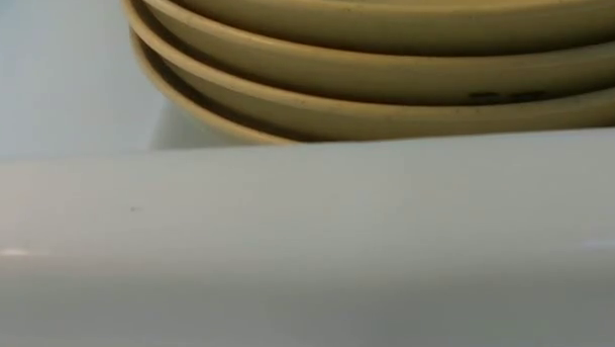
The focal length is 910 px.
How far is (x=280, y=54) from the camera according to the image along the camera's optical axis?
238 mm

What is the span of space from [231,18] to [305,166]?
0.105 m

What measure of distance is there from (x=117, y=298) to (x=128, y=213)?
0.014 m

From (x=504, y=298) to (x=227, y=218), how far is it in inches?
1.78

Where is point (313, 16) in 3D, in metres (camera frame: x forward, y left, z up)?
(0.234, -0.002, 0.040)

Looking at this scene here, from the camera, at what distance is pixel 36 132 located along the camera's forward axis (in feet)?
1.000

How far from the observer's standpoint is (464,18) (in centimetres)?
22.1

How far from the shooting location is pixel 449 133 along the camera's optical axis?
0.777ft

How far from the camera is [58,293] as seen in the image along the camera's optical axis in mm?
148

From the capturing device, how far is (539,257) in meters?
0.136

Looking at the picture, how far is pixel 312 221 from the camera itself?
5.57 inches

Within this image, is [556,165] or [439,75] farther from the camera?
[439,75]

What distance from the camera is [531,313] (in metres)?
0.139

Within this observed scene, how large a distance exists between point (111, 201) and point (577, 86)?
0.131m

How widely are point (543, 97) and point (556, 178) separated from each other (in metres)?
0.096

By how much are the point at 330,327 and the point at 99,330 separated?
0.038 metres

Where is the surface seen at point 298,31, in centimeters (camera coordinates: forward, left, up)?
(23.9, 0.2, 3.7)

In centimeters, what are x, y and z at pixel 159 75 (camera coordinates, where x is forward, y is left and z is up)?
(27.9, 4.4, 2.9)

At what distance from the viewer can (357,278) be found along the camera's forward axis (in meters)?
0.140

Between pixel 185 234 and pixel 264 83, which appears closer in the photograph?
pixel 185 234

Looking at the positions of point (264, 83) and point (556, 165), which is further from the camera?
point (264, 83)
